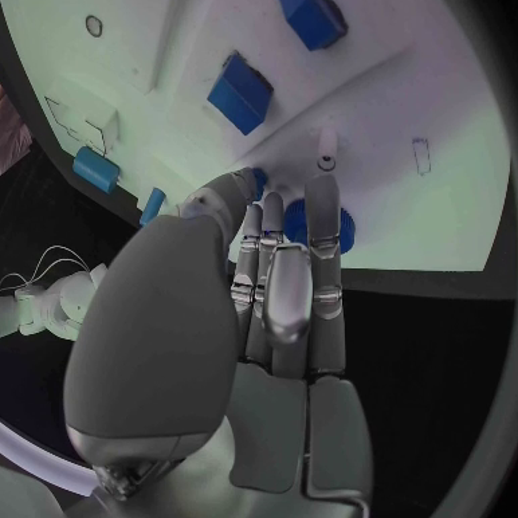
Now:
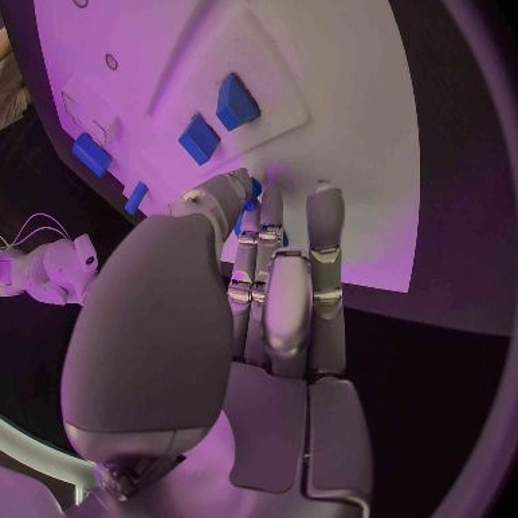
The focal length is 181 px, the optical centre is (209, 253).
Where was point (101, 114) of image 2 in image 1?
[94, 111]
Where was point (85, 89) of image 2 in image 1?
[71, 86]
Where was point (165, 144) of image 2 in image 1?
[184, 122]
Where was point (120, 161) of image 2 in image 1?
[127, 169]
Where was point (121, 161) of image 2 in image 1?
[129, 169]
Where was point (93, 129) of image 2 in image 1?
[89, 135]
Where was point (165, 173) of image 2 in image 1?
[186, 170]
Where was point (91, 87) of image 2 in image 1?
[79, 82]
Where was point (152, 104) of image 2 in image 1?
[157, 66]
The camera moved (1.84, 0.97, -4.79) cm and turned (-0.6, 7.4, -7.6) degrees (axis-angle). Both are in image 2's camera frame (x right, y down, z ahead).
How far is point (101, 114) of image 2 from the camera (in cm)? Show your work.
Same point in image 1: (94, 111)
Lens distortion: too large to triangulate
Estimated depth ≈ 14.5 cm
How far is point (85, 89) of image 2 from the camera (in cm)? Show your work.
Same point in image 1: (71, 86)
Lens distortion: too large to triangulate
Estimated depth ≈ 13.0 cm
